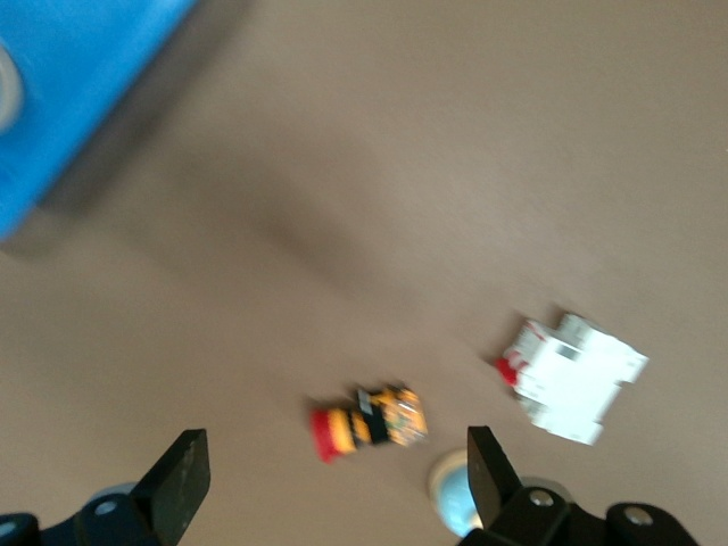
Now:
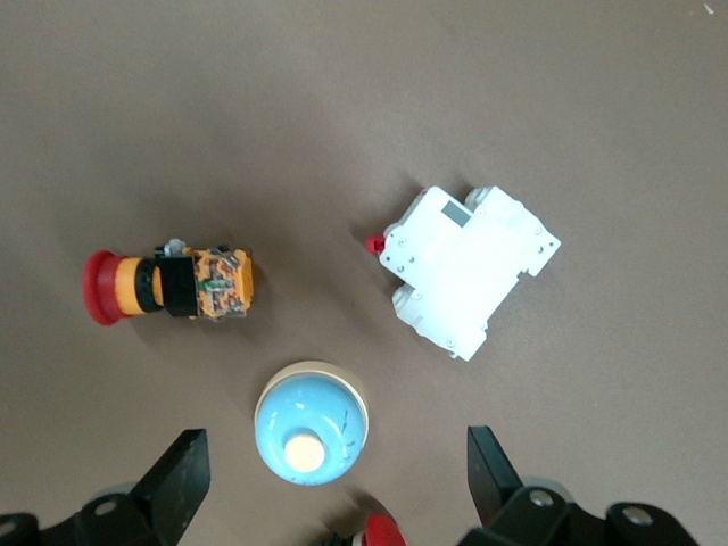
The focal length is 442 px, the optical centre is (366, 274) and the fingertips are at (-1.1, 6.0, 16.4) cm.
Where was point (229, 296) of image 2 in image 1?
[413, 430]
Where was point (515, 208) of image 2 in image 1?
[610, 341]
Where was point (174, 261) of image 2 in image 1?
[370, 413]
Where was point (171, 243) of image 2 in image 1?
[361, 397]
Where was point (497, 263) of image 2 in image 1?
[598, 376]
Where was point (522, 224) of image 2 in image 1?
[616, 349]
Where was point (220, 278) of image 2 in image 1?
[403, 418]
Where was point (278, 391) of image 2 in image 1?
[451, 479]
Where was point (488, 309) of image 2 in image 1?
[598, 410]
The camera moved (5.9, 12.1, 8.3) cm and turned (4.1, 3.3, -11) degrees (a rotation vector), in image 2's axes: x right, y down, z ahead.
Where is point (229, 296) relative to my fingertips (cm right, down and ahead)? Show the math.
In image 1: (413, 430)
Lens distortion: small
Corrected for the turn = (413, 430) rotated by (-4.1, -3.3, 11) degrees = (354, 470)
Shift in y = 470 - 296 = 174 px
Pixels from centre = 470 - 274 = 196 px
Depth = (focal length * move down - pixels from centre * move ahead) / shift = (442 * 12.1 - 196 * 8.3) / 174 = (5348.2 - 1626.8) / 174 = 3721.4 / 174 = 21.4 cm
Right of the camera = (x - centre x) * depth / focal length = (229 - 366) * 21.4 / 442 = -6.6 cm
Down from the camera = (y - centre y) * depth / focal length = (296 - 274) * 21.4 / 442 = 1.1 cm
Offset = (right, down, depth) - fingertips = (-6.6, 1.1, 21.4) - (-1.1, 6.0, 16.4) = (-5.5, -4.9, 5.0) cm
Between the fingers? no
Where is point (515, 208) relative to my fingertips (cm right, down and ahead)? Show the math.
In image 1: (610, 341)
Lens distortion: small
Corrected for the turn = (610, 341) rotated by (-4.1, -3.3, 11) degrees = (562, 414)
Shift in y = 414 - 208 = 206 px
Pixels from centre = 414 - 274 = 140 px
Depth = (focal length * move down - pixels from centre * move ahead) / shift = (442 * 12.1 - 140 * 8.3) / 206 = (5348.2 - 1162) / 206 = 4186.2 / 206 = 20.3 cm
Right of the camera = (x - centre x) * depth / focal length = (515 - 366) * 20.3 / 442 = 6.8 cm
Down from the camera = (y - centre y) * depth / focal length = (208 - 274) * 20.3 / 442 = -3.0 cm
Offset = (right, down, depth) - fingertips = (6.8, -3.0, 20.3) - (-1.1, 6.0, 16.4) = (7.9, -9.0, 3.9) cm
Between the fingers? no
